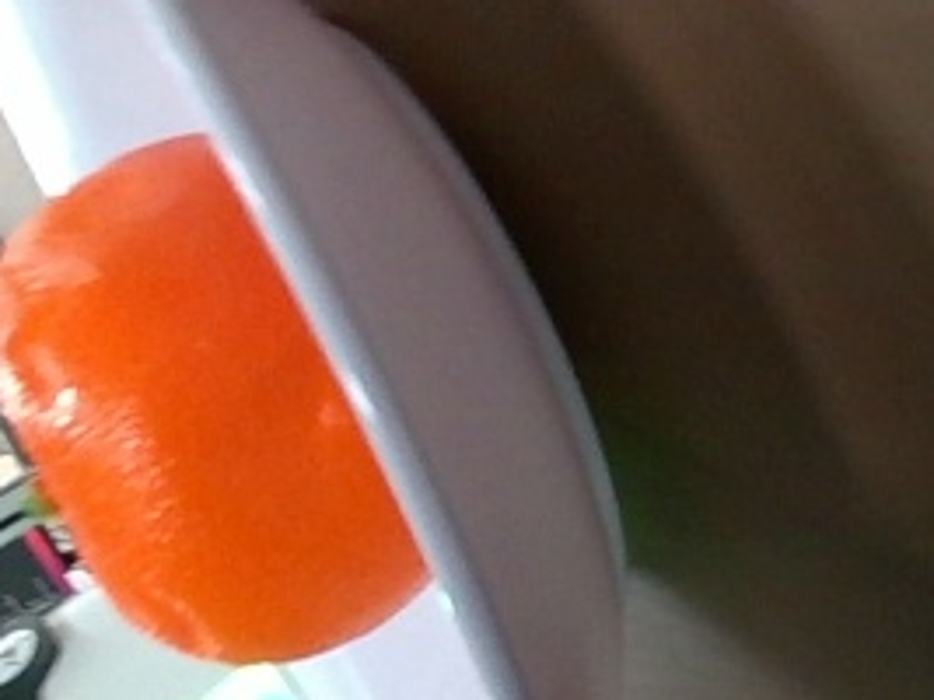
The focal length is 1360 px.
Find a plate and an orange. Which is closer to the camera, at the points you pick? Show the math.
Plate: at (425, 358), depth ≈ 12.2 cm
Orange: at (180, 404), depth ≈ 15.4 cm
Compare the depths: 12.2 < 15.4
Closer to the camera: plate
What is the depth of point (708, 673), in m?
0.201
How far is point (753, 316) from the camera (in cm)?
13.8
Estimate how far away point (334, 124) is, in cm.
12.7
